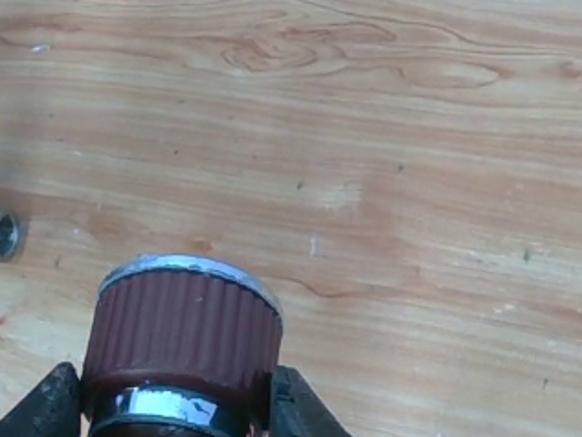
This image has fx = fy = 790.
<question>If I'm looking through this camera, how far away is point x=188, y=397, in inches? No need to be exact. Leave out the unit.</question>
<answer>5</answer>
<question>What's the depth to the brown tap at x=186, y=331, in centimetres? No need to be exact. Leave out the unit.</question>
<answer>13</answer>
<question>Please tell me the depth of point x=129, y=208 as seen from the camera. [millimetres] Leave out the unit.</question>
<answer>377</answer>
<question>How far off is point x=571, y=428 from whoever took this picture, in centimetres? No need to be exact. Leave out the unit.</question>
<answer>32</answer>
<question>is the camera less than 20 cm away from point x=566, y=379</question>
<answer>No.</answer>
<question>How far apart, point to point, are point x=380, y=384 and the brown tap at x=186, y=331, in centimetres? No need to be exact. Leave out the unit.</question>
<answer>22</answer>
